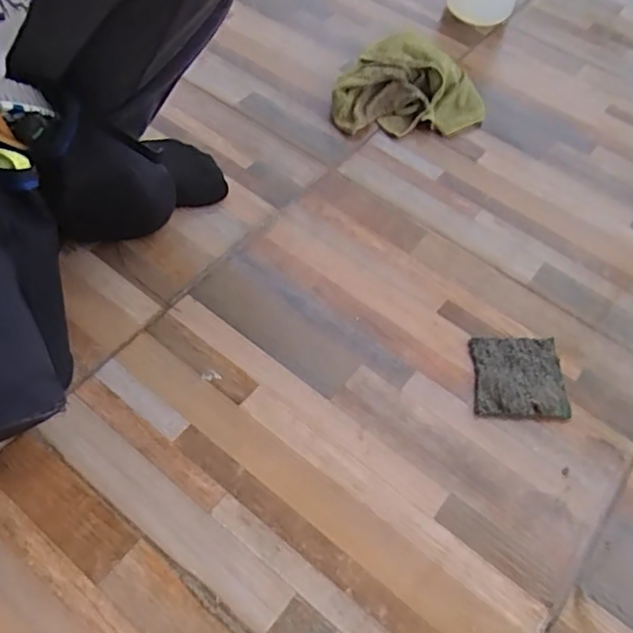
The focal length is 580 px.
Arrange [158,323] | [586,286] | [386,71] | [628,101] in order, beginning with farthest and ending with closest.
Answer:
[628,101]
[386,71]
[586,286]
[158,323]

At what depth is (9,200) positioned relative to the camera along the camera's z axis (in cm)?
37.7

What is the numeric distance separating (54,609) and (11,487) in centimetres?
9.6

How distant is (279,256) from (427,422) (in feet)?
0.709

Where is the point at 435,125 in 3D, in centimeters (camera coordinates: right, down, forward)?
(14.1, -22.7, 69.5)

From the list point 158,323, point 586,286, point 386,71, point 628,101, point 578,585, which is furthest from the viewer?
point 628,101

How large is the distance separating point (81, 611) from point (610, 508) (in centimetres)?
40.3

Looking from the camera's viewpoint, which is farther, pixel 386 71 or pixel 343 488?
pixel 386 71

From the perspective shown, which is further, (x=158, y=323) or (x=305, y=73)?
(x=305, y=73)

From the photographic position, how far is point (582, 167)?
68.3 cm

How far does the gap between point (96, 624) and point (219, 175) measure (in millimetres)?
427

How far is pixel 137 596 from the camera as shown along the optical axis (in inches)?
16.09

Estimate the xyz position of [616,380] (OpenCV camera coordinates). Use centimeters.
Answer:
(27.0, 5.8, 52.6)

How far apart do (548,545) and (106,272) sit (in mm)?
451

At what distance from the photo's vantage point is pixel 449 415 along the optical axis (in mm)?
500

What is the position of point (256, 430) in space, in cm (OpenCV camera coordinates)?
(-5.0, 9.4, 48.0)

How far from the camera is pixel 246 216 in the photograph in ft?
1.989

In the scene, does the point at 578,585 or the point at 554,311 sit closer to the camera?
the point at 578,585

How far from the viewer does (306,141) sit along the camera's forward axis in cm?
67.9

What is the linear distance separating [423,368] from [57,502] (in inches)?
12.44

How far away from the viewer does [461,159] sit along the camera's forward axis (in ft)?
2.237

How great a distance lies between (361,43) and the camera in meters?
0.810

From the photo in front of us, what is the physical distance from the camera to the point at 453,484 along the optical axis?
0.468 metres
